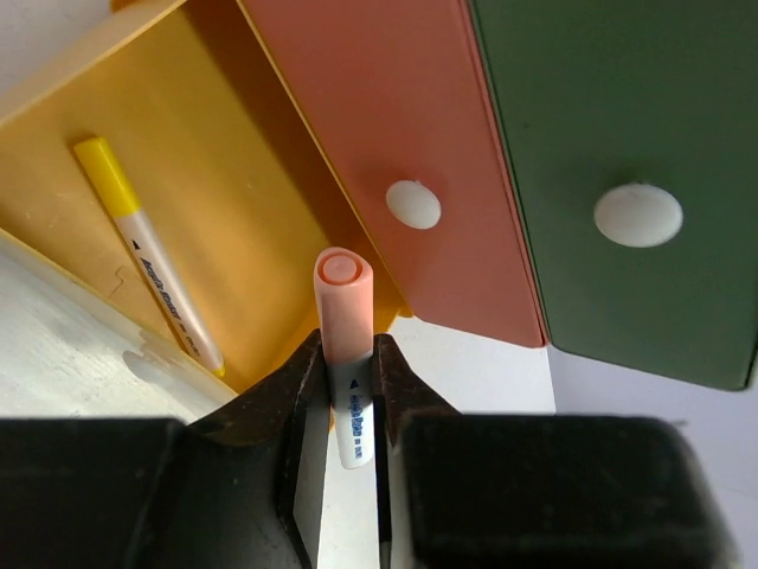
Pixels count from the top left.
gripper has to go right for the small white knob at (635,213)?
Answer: yes
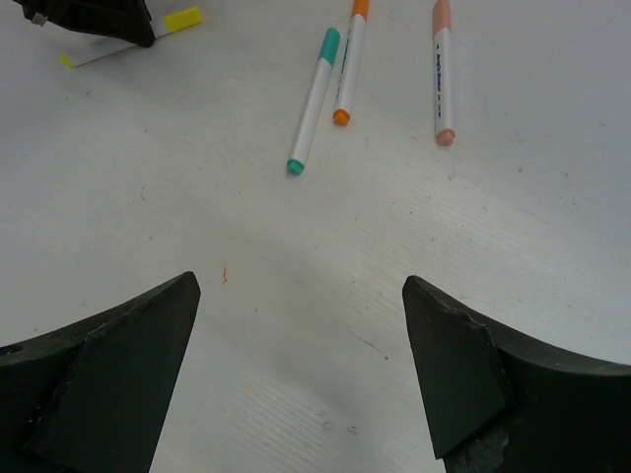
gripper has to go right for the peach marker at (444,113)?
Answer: yes
